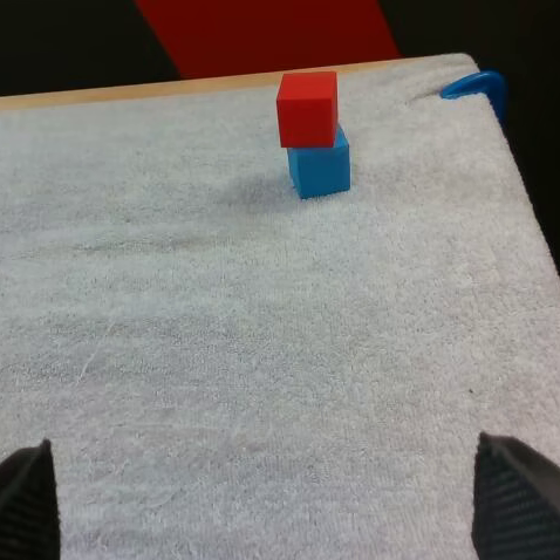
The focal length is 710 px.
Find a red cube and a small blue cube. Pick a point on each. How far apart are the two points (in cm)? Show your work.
Red cube: pixel (307, 96), depth: about 49.9 cm
Small blue cube: pixel (320, 170), depth: about 53.2 cm
Offset across the image: about 4.8 cm
Depth offset = 53.2 - 49.9 = 3.3 cm
Straight-line distance = sqrt(offset across the image^2 + depth offset^2) = sqrt(4.8^2 + 3.3^2) = 5.8 cm
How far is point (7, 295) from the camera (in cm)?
50.2
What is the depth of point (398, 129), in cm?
60.0
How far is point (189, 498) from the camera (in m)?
0.366
